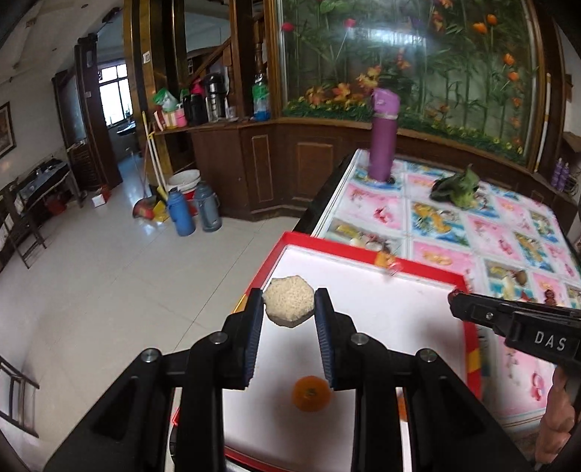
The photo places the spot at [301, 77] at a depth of 113.7 cm.
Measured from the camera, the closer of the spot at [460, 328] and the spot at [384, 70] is the spot at [460, 328].
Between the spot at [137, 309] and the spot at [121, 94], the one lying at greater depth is the spot at [121, 94].
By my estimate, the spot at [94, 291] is 110.4 cm from the camera.
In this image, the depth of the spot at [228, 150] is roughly 133.8 cm.
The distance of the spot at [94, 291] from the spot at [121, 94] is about 463.7 cm.
